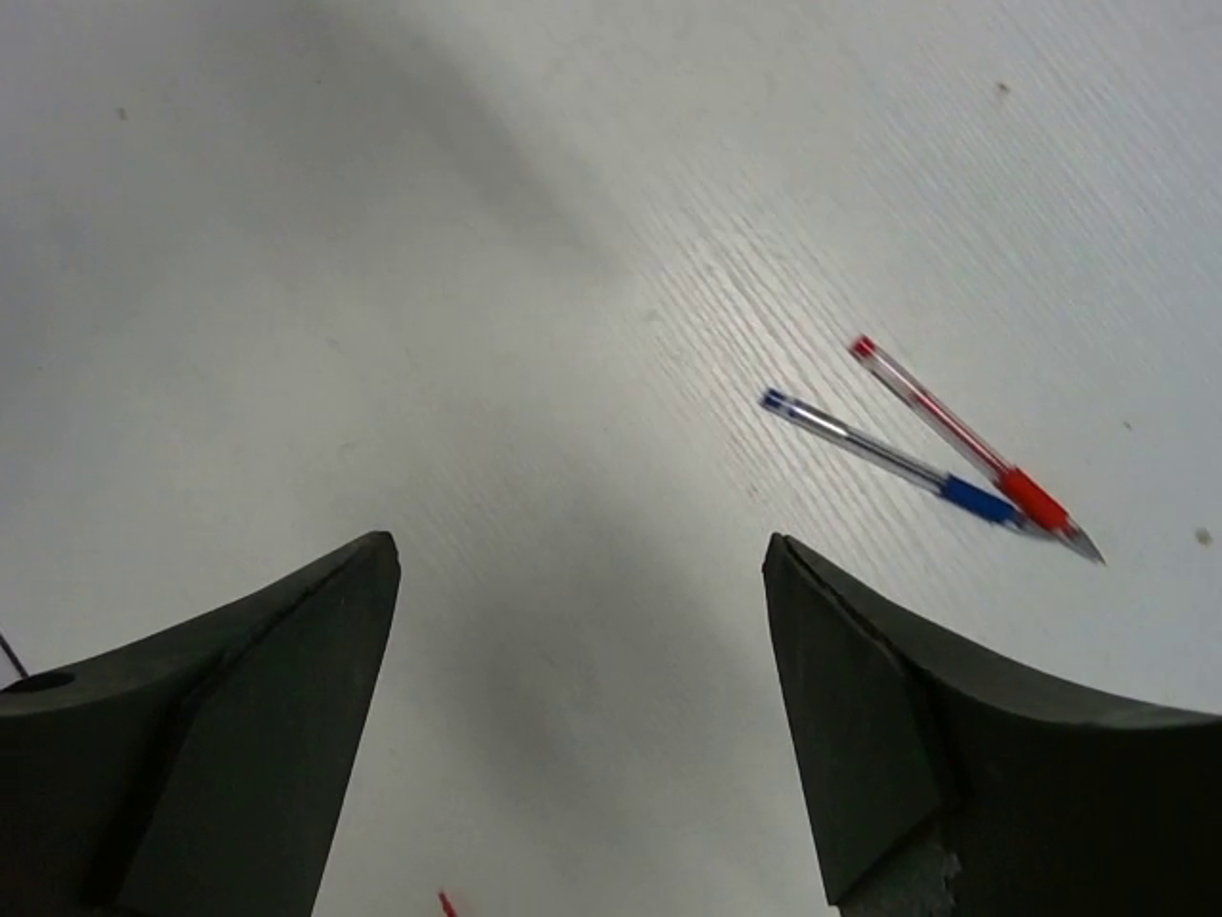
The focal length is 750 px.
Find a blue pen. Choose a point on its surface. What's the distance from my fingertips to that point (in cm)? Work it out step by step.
Where the fingertips would meet: pixel (579, 553), depth ≈ 14.9 cm
Blue pen: pixel (816, 421), depth ≈ 32.3 cm
Forward = object depth - fingertip depth = 32.3 - 14.9 = 17.4 cm
Right of the fingertips ≈ 9.5 cm
Down from the fingertips ≈ -3.8 cm
Total distance = √(forward² + right² + down²) = √(17.4² + 9.5² + (-3.8)²) = 20.2 cm
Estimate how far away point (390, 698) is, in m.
0.350
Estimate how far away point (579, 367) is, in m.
0.338
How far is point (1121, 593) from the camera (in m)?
0.314
